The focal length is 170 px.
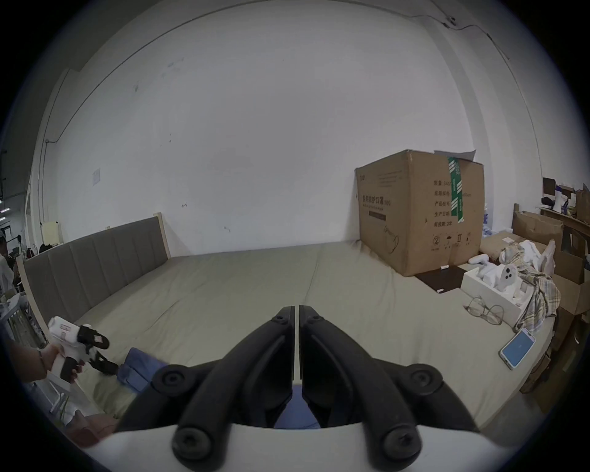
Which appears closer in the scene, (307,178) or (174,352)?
(174,352)

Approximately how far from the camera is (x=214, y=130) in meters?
1.009

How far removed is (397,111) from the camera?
970 millimetres

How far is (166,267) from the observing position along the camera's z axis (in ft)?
3.227

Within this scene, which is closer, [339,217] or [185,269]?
[185,269]

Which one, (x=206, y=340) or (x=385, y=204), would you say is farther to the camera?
(x=385, y=204)

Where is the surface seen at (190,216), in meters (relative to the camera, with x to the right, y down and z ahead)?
(-0.777, -0.146, 1.155)

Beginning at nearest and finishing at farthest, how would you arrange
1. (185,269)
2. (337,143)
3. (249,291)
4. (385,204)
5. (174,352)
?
(174,352), (249,291), (385,204), (185,269), (337,143)

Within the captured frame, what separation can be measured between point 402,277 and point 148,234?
1542mm

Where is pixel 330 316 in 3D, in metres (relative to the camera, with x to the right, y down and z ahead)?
(0.100, 0.228, 0.455)

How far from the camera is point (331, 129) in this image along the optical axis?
102.4cm

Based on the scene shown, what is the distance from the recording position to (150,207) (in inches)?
44.33

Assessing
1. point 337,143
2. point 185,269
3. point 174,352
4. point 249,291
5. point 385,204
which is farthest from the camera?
point 337,143

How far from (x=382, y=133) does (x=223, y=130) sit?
1139mm

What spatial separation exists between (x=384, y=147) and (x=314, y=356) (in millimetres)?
1355

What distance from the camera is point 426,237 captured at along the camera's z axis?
1.846 feet

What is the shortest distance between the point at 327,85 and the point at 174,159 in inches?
49.77

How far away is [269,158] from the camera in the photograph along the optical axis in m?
1.070

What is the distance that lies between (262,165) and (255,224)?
39.9 cm

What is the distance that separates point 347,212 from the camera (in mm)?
1158

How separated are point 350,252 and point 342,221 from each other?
299 millimetres

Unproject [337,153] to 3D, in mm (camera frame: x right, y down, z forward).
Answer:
(288, -557, 1063)

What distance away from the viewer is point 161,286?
2.278 feet
